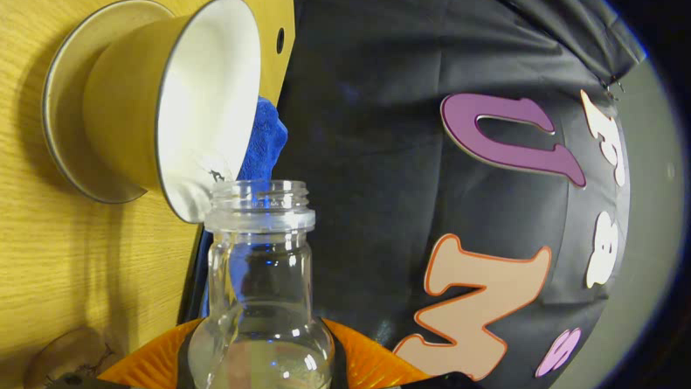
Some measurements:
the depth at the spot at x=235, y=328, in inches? The camera is 3.4 in from the spot at x=235, y=328.
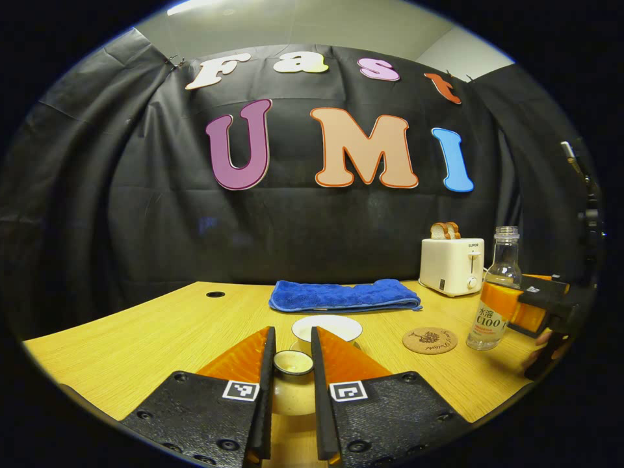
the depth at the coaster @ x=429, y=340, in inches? The camera is 9.6 in from the coaster @ x=429, y=340.
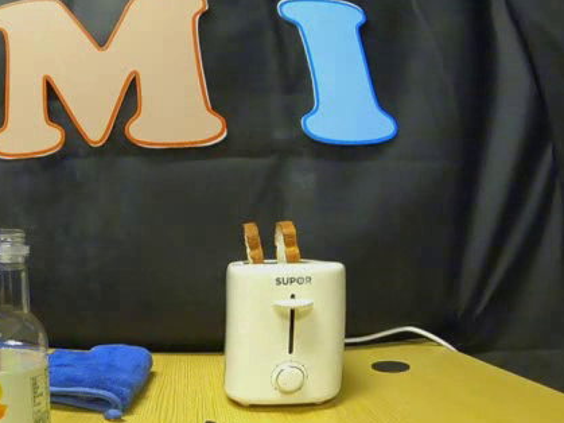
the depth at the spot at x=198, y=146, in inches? The camera is 24.0 in from the spot at x=198, y=146.
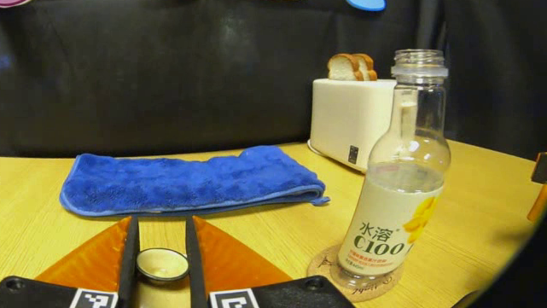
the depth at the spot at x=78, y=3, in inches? The camera is 11.5 in from the spot at x=78, y=3.
